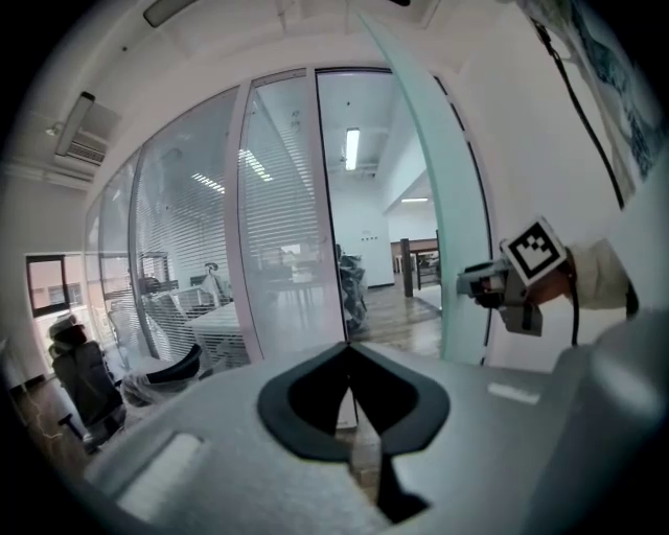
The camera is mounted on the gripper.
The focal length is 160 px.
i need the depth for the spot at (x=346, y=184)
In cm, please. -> 408.8 cm
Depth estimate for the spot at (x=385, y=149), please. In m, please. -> 2.928 m
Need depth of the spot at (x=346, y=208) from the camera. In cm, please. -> 412.6 cm
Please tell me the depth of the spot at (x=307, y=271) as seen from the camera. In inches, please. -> 25.5 in
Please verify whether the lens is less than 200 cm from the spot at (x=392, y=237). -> no
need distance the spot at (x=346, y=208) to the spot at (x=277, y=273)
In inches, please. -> 151.7 in
